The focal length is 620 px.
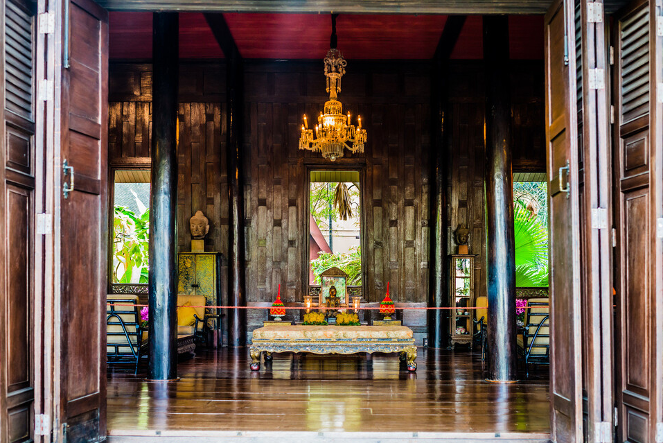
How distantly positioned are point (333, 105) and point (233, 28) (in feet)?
8.49

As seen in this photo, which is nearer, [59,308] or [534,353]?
[59,308]

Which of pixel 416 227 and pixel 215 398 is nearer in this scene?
pixel 215 398

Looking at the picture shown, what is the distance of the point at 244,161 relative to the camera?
35.1 ft

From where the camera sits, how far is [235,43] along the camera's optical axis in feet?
33.5

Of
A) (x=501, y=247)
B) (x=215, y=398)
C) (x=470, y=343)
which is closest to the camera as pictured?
(x=215, y=398)

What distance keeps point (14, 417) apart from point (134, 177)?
24.8 feet

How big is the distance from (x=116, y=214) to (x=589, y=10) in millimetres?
8841

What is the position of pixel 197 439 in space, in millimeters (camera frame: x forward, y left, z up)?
(4247, 917, -1489)

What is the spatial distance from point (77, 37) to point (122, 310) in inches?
149

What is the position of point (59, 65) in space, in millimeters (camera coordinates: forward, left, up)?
(3867, 1688, 966)

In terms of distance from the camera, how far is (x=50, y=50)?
385cm

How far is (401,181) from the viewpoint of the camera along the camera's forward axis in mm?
10680

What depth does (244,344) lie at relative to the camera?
1022cm

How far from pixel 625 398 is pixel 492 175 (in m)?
3.53

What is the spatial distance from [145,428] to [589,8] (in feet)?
13.1

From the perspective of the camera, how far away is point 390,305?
857cm

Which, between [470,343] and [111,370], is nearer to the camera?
[111,370]

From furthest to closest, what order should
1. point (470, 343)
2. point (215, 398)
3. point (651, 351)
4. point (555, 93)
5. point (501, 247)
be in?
point (470, 343)
point (501, 247)
point (215, 398)
point (555, 93)
point (651, 351)

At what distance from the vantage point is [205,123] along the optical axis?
10743mm

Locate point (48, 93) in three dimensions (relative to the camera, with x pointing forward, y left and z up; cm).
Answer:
(383, 174, 79)

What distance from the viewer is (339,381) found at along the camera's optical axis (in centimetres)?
659

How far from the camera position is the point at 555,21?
423cm
